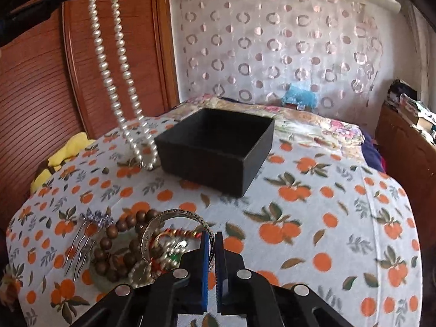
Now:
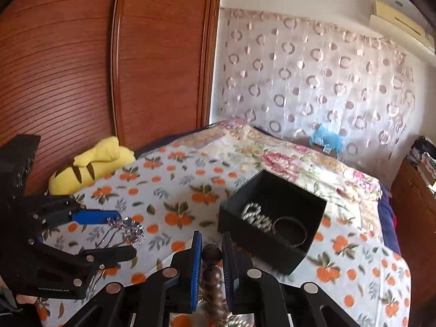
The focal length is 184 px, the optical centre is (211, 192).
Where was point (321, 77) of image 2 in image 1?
[282, 39]
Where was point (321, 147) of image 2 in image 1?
[295, 105]
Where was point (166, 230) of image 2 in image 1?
[117, 182]
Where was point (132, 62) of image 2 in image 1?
[88, 62]
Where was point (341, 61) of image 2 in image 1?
[299, 20]
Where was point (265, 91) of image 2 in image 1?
[229, 63]
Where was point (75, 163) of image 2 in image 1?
[50, 164]
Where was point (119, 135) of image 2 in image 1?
[88, 130]
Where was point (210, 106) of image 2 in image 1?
[178, 89]
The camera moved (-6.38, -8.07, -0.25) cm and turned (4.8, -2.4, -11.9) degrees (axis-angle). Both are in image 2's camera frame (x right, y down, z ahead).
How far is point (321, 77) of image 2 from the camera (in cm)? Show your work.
Same point in image 1: (282, 39)
Lens distortion: too large to triangulate
Depth ≈ 136.5 cm
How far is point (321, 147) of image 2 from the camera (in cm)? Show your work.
Same point in image 1: (295, 105)
Lens distortion: too large to triangulate
Depth ≈ 158.9 cm
